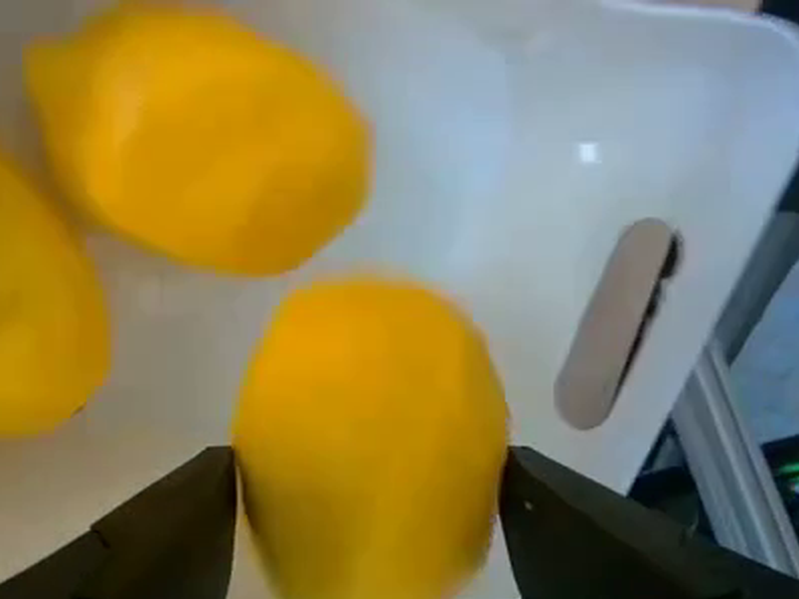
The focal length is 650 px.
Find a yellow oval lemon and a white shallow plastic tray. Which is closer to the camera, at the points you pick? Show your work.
Yellow oval lemon: pixel (369, 453), depth ~ 9.6 cm
White shallow plastic tray: pixel (634, 121), depth ~ 14.4 cm
Depths: 9.6 < 14.4
Closer to the camera: yellow oval lemon
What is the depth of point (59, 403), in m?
0.130
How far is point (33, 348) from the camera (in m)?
0.118
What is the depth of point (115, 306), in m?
0.170
